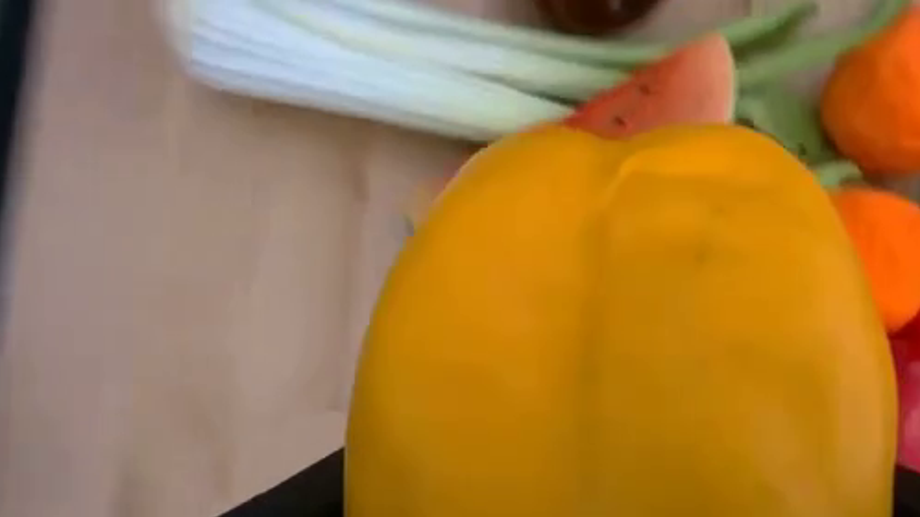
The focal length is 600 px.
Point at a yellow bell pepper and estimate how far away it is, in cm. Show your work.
Pixel: (623, 386)
Endpoints: (355, 395), (893, 395)
Apparent size = 893 - 355 = 538 px
True size: about 5.8 cm
Depth = focal length * true size / apparent size = 600 * 5.8 / 538 = 6.5 cm
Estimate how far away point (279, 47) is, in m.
0.236
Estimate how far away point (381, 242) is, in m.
0.275
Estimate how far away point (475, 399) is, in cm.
6.1
